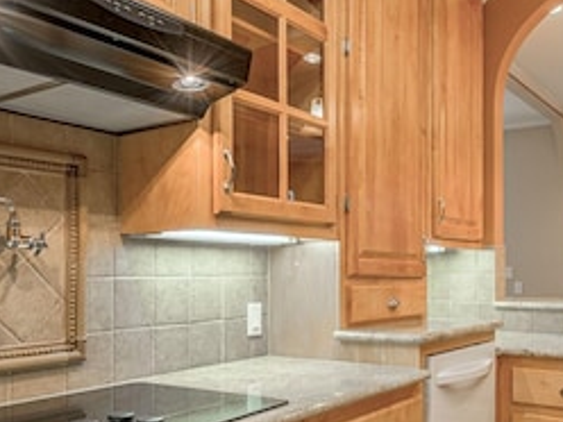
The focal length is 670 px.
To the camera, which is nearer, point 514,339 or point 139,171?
point 139,171

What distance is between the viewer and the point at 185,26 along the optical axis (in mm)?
1387

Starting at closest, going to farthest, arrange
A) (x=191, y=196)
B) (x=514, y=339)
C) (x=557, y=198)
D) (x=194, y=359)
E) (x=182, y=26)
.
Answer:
1. (x=182, y=26)
2. (x=191, y=196)
3. (x=194, y=359)
4. (x=514, y=339)
5. (x=557, y=198)

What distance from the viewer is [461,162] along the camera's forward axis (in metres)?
2.86

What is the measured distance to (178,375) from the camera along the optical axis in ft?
6.26

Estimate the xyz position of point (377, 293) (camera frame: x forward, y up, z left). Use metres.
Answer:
(2.24, -0.28, -0.33)

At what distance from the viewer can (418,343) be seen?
1960 millimetres

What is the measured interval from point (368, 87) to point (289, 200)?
597 millimetres

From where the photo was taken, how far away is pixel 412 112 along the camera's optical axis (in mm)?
2501

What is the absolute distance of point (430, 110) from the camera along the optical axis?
263 centimetres

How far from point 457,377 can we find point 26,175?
141 centimetres

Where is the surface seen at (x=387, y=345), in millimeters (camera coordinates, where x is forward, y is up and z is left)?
(1999, -414, -326)

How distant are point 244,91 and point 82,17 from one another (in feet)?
2.04

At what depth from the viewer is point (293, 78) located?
6.43 ft

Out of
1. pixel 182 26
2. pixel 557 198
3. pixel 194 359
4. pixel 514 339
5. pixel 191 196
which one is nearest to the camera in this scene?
pixel 182 26

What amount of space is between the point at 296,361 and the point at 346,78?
915mm

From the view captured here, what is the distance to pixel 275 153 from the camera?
1883 mm

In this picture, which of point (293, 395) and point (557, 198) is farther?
point (557, 198)

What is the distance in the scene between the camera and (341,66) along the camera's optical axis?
2.13m

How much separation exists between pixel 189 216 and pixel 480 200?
5.85 ft

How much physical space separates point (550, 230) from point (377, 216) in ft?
14.1

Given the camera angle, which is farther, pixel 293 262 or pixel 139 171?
pixel 293 262

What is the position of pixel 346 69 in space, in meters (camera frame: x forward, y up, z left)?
(2.15, 0.44, -0.21)
